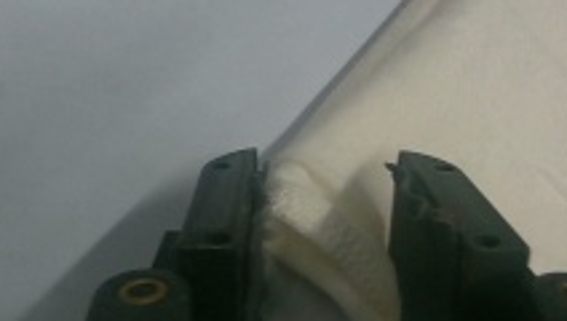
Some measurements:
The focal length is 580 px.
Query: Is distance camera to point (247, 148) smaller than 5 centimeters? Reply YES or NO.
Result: NO
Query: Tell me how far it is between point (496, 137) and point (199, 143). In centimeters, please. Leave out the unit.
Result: 6.3
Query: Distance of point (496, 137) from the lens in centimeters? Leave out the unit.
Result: 12.6
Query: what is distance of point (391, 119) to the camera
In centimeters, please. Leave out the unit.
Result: 11.4
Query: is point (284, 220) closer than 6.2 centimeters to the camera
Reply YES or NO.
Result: NO
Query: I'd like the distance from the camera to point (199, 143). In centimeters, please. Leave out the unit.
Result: 11.3
